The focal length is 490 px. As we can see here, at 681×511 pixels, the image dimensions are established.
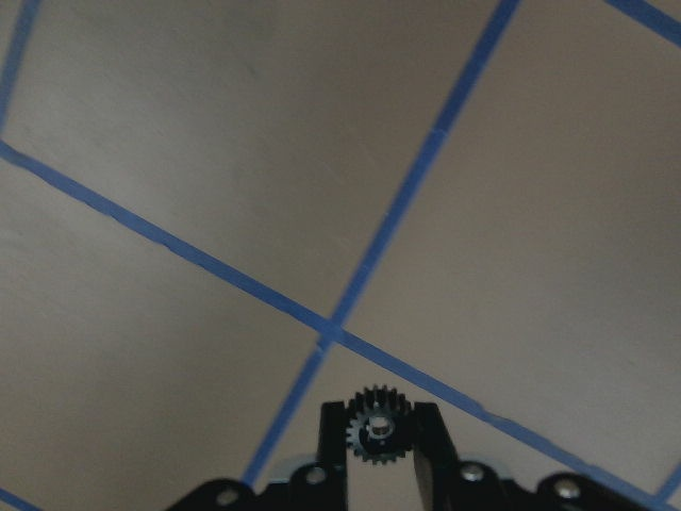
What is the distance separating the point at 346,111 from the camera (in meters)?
0.28

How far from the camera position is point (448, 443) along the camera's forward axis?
0.428 ft

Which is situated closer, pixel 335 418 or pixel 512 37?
pixel 335 418

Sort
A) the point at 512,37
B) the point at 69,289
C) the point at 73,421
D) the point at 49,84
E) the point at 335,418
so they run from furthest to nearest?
the point at 73,421 > the point at 69,289 > the point at 49,84 > the point at 512,37 > the point at 335,418

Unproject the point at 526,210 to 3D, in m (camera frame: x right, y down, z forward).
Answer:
(0.104, -0.024, 0.286)

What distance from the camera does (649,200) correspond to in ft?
0.92

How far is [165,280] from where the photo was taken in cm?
31.5

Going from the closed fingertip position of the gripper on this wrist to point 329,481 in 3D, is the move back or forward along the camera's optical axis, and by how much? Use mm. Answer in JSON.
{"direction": "back", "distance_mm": 49}

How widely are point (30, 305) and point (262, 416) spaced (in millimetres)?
172

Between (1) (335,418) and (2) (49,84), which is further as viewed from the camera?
(2) (49,84)

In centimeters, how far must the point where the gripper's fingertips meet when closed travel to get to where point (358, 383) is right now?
16.2

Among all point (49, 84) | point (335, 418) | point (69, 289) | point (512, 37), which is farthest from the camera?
point (69, 289)

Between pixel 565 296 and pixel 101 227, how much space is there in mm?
290

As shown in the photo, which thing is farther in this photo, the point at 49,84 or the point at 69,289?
the point at 69,289

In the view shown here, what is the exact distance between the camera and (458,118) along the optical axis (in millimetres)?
278

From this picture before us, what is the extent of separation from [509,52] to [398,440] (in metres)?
0.22

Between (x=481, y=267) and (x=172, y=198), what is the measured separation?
0.632 feet

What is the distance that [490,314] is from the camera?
0.30m

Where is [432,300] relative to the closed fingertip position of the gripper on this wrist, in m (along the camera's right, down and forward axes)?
(0.042, -0.030, 0.144)

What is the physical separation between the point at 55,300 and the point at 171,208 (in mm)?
106

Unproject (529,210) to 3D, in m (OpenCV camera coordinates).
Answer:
(0.106, -0.024, 0.286)

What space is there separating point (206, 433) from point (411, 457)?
0.14 metres

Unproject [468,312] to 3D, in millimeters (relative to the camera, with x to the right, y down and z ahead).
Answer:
(75, 37, 303)

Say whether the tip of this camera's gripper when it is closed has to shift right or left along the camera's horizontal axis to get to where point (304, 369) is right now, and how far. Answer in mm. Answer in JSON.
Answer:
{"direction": "left", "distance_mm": 38}

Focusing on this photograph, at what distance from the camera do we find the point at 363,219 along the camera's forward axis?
0.29 m

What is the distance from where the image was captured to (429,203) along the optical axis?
0.29 meters

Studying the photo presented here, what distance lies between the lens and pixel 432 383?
0.32 m
